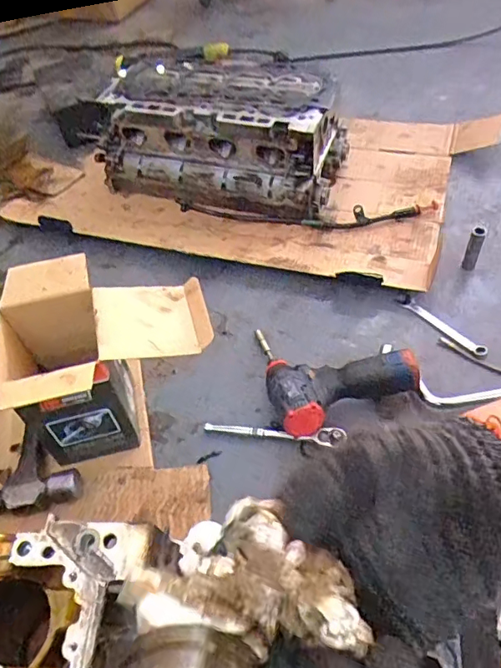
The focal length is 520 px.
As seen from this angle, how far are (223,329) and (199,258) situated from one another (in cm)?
15.0

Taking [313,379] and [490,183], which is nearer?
[313,379]

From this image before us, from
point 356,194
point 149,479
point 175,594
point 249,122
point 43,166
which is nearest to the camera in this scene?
point 175,594

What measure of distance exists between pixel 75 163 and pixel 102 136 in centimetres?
25.6

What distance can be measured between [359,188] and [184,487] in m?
0.689

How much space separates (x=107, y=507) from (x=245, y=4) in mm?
1743

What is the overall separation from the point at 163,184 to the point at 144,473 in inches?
24.28

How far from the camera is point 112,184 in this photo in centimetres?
110.6

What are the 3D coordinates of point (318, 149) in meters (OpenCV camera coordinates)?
(0.120, -0.327, 0.922)

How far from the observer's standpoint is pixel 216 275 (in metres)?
0.906

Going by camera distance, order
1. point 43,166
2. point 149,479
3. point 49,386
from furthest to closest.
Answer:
1. point 43,166
2. point 149,479
3. point 49,386

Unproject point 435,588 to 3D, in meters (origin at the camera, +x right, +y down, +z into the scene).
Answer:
(0.080, 0.110, 0.225)

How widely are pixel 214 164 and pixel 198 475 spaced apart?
60.9 centimetres

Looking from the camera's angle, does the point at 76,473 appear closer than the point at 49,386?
No

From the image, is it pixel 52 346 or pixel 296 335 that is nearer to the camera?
pixel 52 346

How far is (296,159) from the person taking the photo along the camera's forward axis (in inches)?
36.82

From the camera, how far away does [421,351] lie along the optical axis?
791 mm

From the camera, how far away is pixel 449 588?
0.736ft

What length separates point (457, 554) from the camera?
222 mm

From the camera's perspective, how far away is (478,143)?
3.522 feet

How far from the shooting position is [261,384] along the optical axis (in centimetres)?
77.9

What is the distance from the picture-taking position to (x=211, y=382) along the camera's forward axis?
80.7 centimetres

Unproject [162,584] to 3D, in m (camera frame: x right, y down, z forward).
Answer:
(-0.035, 0.098, 0.204)
